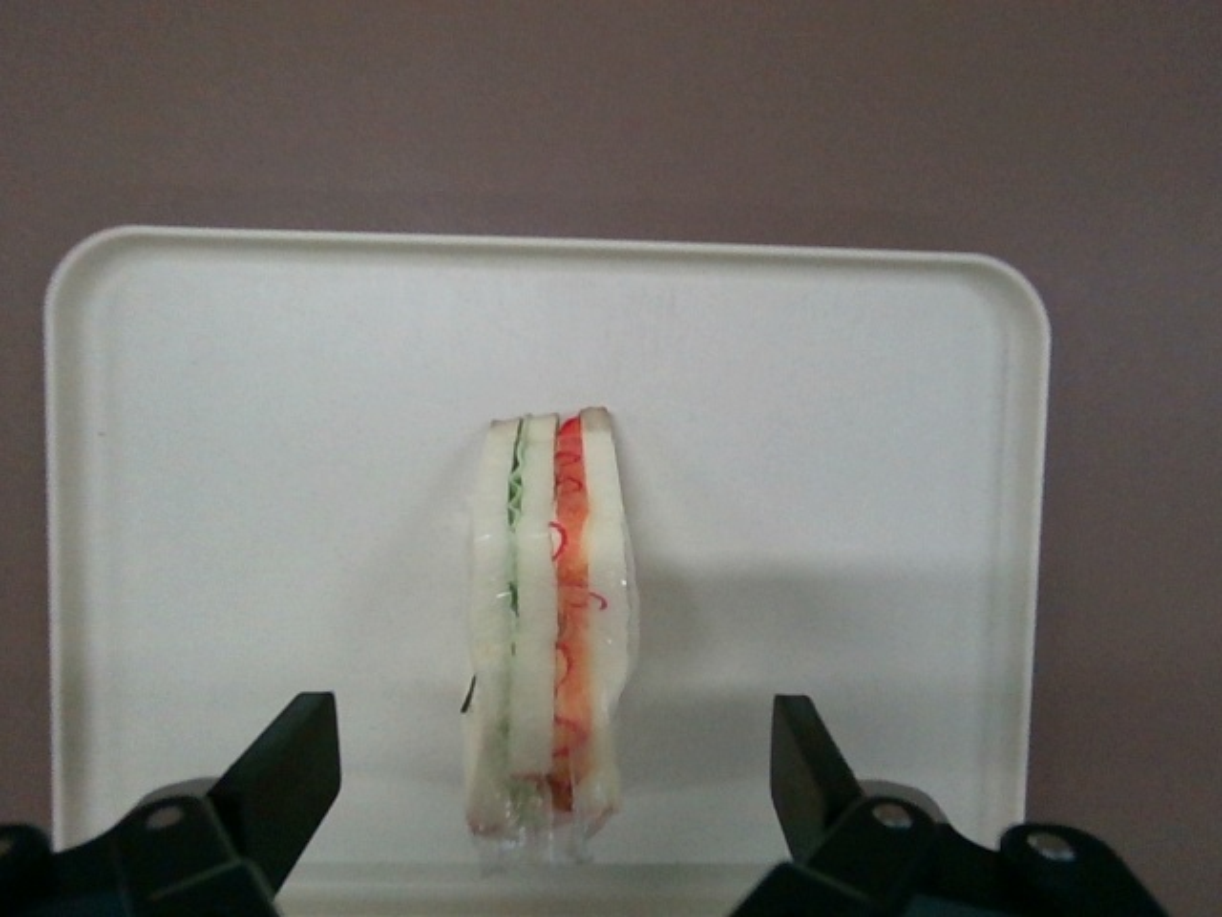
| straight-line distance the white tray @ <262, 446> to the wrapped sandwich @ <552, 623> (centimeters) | 14.0 |
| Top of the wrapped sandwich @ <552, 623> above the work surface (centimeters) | 7.3 |
